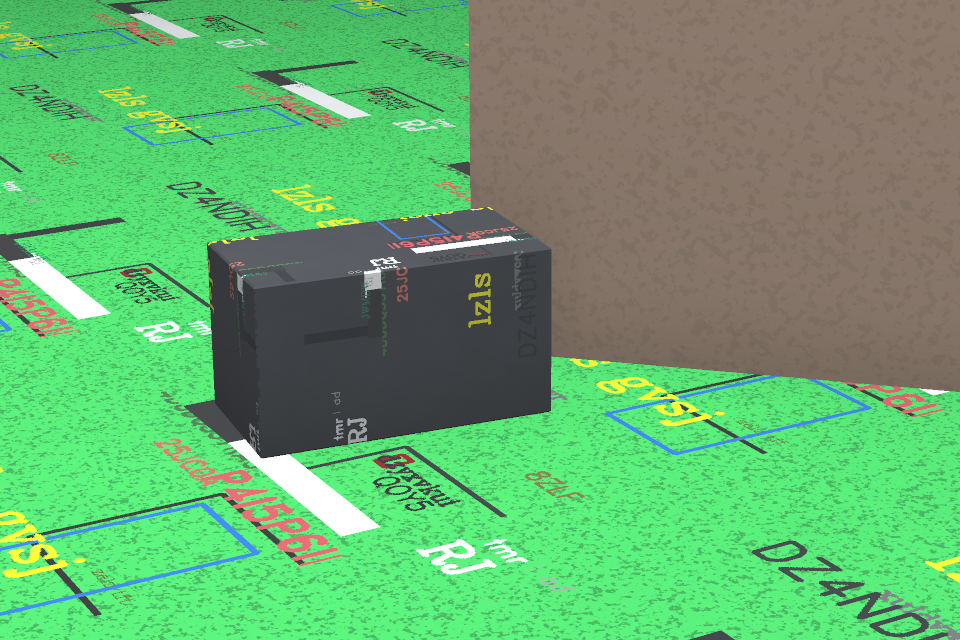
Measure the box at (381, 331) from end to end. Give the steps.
True span: about 14.0 cm
Edge pixels: (212, 353), (550, 310)
Apparent span = sqrt((550 - 212)^2 + (353 - 310)^2) = 341 px
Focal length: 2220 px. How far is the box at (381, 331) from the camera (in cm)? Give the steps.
Depth = focal length * true span / apparent span = 2220 * 14.0 / 341 = 91.1 cm
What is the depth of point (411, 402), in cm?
89.5
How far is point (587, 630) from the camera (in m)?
0.737
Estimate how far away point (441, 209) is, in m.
1.203
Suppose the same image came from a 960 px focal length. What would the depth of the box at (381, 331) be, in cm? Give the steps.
Depth = focal length * true span / apparent span = 960 * 14.0 / 341 = 39.4 cm
